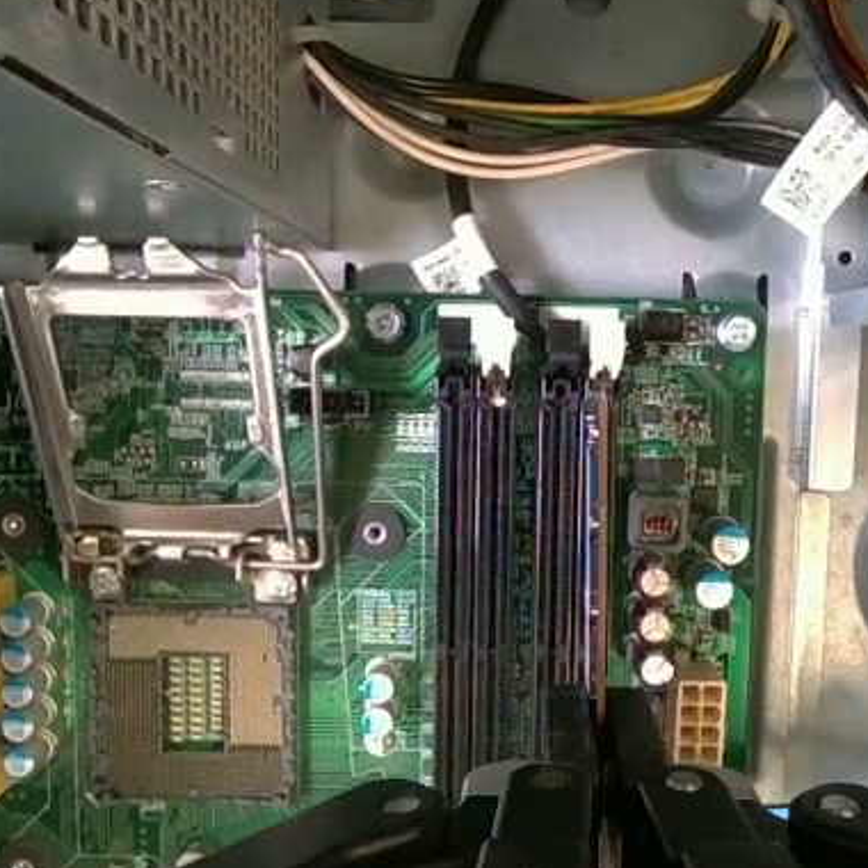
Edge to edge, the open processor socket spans 4.1 cm.
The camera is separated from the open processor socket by 18.8 cm.
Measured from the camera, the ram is 17.3 cm away.
